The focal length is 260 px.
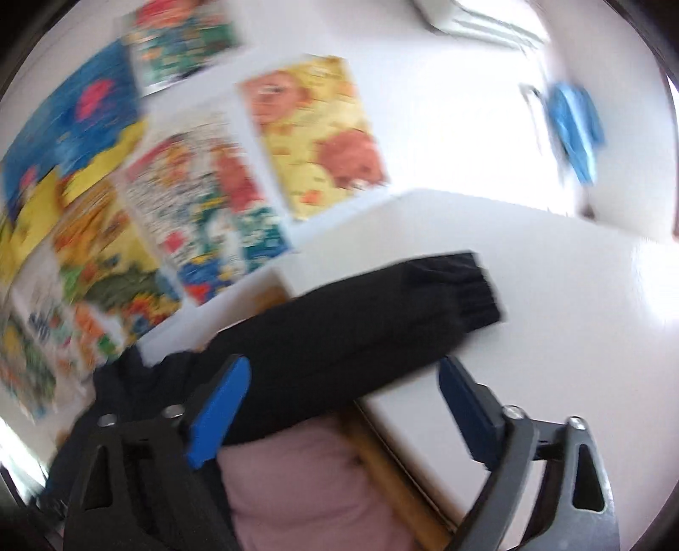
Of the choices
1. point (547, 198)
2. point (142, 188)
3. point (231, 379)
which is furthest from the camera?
point (547, 198)

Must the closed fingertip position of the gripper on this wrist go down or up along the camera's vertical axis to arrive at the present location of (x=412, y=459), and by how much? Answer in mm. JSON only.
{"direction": "down", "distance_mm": 78}

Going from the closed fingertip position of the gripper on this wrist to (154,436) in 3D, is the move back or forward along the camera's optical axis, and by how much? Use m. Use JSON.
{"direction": "back", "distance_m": 0.075}

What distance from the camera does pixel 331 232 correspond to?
0.542 meters

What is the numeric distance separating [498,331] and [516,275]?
8.5cm

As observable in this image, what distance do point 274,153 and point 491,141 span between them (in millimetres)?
718

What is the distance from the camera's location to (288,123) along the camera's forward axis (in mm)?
465

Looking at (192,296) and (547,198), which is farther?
(547,198)

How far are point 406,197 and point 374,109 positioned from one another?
0.238 m

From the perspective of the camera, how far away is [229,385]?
3.57 inches

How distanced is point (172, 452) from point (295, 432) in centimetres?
20.6

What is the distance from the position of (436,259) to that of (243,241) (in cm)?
42.0

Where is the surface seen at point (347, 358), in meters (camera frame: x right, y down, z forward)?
(0.005, 0.061, 0.216)

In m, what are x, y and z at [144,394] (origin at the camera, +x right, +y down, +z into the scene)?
(-0.421, 0.231, 0.401)

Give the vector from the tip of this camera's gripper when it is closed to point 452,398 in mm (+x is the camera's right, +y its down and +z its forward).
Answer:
(43, 8, -40)

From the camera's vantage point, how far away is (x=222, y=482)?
222 mm

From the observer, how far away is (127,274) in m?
0.427

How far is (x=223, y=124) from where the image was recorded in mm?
414

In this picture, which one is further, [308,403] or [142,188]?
[142,188]

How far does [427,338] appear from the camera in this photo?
0.196 m

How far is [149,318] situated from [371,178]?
62.1 centimetres

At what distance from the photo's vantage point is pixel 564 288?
0.594 feet

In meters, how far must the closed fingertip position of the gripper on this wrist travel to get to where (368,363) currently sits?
0.083

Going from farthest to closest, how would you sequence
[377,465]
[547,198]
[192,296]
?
[547,198] → [192,296] → [377,465]

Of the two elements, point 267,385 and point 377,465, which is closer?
point 377,465

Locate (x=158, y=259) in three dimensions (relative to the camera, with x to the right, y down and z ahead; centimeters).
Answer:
(-39.0, -5.9, 45.1)

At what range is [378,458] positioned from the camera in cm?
19.0
